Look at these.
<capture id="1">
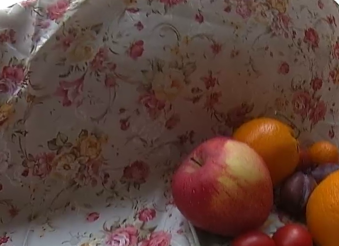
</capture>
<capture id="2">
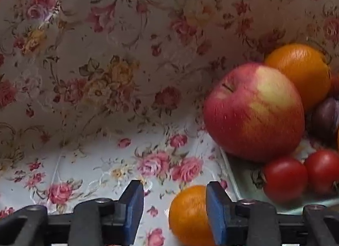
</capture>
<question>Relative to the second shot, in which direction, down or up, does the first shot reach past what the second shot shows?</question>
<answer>Up.</answer>
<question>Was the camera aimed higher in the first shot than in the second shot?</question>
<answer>Yes.</answer>
